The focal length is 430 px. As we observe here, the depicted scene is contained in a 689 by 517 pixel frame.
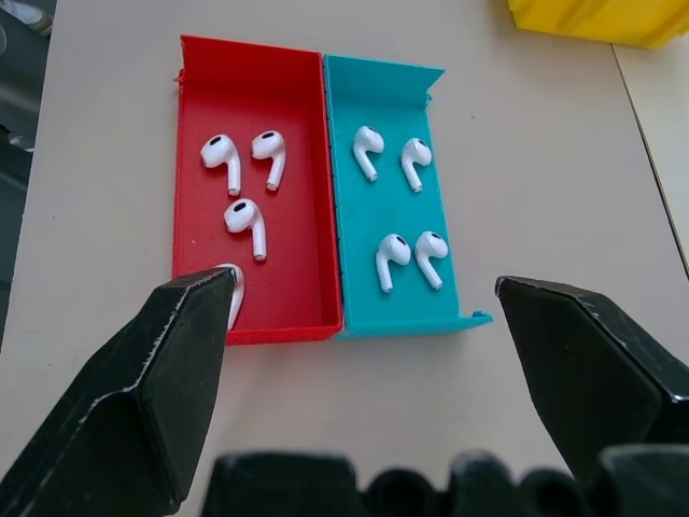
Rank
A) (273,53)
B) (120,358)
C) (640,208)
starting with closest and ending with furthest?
(120,358)
(273,53)
(640,208)

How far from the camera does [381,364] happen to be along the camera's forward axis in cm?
21.1

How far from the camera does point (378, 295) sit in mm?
221

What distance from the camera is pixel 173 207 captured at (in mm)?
212

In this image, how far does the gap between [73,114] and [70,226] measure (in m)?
0.061

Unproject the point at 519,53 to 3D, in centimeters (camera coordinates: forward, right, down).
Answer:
(31.1, 13.3, -15.1)

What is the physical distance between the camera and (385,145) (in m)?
0.253

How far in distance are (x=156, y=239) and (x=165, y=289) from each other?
144 mm

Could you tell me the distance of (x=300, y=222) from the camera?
0.733 feet

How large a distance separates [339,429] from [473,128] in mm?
202

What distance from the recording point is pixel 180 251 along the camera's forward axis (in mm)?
204

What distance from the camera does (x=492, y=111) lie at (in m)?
0.285

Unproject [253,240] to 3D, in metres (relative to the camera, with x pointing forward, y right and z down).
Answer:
(0.211, -0.042, -0.008)

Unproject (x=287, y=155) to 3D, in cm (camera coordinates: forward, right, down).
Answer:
(23.5, -2.8, -5.6)

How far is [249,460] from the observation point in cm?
4.8

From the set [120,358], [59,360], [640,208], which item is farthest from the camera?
[640,208]

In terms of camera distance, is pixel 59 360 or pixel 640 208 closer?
pixel 59 360

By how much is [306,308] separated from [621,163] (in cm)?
25.3

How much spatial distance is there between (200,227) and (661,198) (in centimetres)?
31.2

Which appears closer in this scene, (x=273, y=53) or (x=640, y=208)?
(x=273, y=53)

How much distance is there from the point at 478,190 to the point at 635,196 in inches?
4.89

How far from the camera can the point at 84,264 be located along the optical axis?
7.65 inches

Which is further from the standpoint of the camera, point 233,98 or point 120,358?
point 233,98
